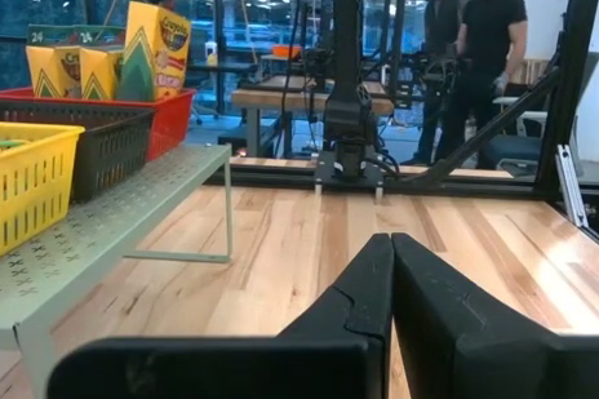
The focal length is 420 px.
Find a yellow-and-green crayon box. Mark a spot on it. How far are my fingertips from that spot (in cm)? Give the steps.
Where the fingertips would meet: pixel (394, 250), depth ≈ 11.0 cm
Yellow-and-green crayon box: pixel (159, 30), depth ≈ 39.3 cm
Forward = object depth − fingertip depth = 39.3 − 11.0 = 28.3 cm
Right of the fingertips ≈ -19.6 cm
Down from the fingertips ≈ -15.8 cm
Total distance = √(forward² + right² + down²) = √(28.3² + (-19.6)² + (-15.8)²) = 37.9 cm
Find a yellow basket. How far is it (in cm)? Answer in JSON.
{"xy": [4, 191], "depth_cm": 20.4}
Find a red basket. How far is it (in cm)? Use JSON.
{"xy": [173, 109], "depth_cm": 41.3}
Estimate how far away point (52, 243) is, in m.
0.232
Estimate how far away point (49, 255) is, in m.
0.221
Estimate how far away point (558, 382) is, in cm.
3.6
